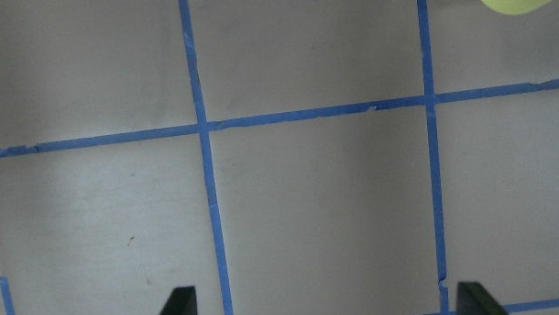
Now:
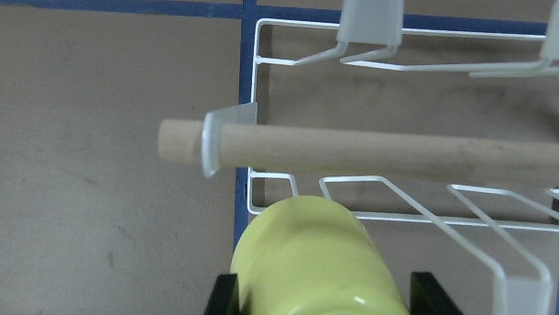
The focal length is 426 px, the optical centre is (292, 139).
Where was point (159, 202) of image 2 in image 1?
[362, 5]
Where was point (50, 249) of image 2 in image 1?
[290, 54]
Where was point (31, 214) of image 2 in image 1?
[273, 31]
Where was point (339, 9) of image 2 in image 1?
out of view
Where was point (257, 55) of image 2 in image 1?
out of view
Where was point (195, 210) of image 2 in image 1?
[388, 6]
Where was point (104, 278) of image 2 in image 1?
[331, 69]
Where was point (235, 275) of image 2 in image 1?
on the gripper
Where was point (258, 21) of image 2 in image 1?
out of view
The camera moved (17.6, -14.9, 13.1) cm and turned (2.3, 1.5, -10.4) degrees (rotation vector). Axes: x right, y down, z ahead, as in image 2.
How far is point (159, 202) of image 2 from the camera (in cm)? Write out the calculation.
In image 1: (362, 5)
Lens distortion: small
With the camera's turn undone = (362, 5) rotated by (-2.3, -1.5, 10.4) degrees = (371, 38)
Parallax in x = 371 - 159 = 212 px
Pixels from centre = 371 - 292 = 79 px
Depth = (focal length * move right - pixels from centre * move ahead) / parallax = (426 * 17.6 - 79 * 13.1) / 212 = (7497.6 - 1034.9) / 212 = 6462.7 / 212 = 30.5 cm
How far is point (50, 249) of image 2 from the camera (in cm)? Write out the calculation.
In image 1: (290, 54)
Lens distortion: small
With the camera's turn undone = (290, 54) rotated by (-2.3, -1.5, 10.4) degrees = (293, 72)
Parallax in x = 293 - 50 = 243 px
Pixels from centre = 293 - 292 = 1 px
Depth = (focal length * move right - pixels from centre * move ahead) / parallax = (426 * 17.6 - 1 * 13.1) / 243 = (7497.6 - 13.1) / 243 = 7484.5 / 243 = 30.8 cm
